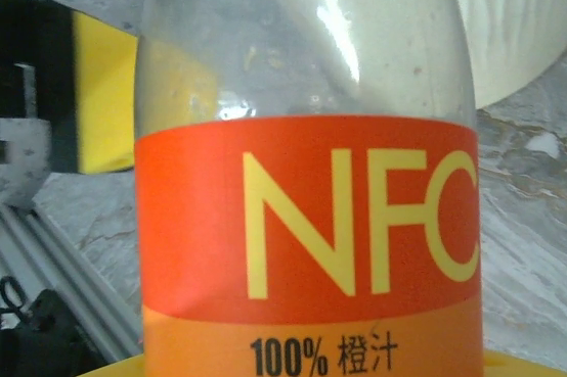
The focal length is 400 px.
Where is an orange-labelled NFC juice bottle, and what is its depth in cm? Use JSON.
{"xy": [307, 140], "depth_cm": 4.8}
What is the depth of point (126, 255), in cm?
41.2
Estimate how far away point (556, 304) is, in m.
0.239
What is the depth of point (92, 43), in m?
0.141
